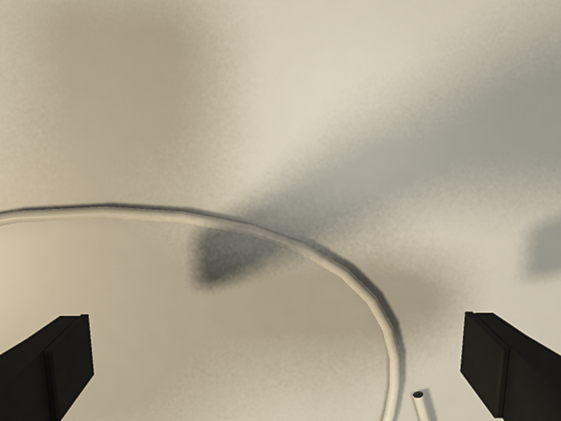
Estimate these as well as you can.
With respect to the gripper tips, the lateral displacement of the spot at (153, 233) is 36 millimeters left.
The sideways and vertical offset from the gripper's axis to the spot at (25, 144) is 70 millimeters left and 45 millimeters up.
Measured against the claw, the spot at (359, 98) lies right.
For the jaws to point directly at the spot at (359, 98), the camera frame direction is up.
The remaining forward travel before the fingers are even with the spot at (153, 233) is 29 millimeters.
